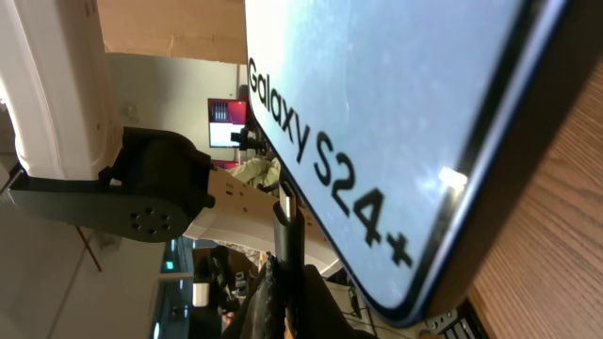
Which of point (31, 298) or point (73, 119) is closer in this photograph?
point (73, 119)

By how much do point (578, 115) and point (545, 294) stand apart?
172 millimetres

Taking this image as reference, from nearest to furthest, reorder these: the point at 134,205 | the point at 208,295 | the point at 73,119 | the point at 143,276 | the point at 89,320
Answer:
1. the point at 73,119
2. the point at 134,205
3. the point at 208,295
4. the point at 89,320
5. the point at 143,276

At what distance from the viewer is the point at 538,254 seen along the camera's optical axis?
30.2 centimetres

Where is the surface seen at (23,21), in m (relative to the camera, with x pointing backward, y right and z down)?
(-0.167, -0.151, -0.081)

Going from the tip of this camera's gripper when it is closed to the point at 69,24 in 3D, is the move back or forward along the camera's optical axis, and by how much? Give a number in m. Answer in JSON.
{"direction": "forward", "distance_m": 0.078}

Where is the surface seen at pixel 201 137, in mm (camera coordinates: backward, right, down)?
(-3708, -1183, -377)

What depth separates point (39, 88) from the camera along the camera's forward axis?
189 millimetres

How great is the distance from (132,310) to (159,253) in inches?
27.04

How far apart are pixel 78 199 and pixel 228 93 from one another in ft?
11.759

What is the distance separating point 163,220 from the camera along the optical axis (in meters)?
0.261

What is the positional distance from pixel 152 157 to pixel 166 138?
0.030 m

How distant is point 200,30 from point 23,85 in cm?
59.5

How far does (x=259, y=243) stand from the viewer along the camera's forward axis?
1.070ft

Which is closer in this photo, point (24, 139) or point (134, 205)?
point (24, 139)

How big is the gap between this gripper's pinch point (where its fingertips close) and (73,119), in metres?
0.199

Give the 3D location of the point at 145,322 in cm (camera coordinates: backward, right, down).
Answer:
(-341.4, -172.6, 174.3)

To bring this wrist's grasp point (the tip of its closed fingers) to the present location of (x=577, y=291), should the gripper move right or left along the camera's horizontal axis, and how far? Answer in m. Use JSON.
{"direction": "right", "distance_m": 0.246}

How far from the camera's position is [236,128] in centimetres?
266.1

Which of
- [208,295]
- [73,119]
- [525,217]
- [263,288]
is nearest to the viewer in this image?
[263,288]

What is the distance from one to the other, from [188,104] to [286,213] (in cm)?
381.4

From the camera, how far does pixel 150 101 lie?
3.525 metres

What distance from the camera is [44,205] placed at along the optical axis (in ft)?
0.760

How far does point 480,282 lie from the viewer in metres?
0.371

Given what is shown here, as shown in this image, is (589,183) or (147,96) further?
(147,96)

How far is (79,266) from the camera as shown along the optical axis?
343.3cm

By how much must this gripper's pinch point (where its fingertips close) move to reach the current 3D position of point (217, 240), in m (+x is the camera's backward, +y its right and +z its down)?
(-0.214, -0.082, 0.039)
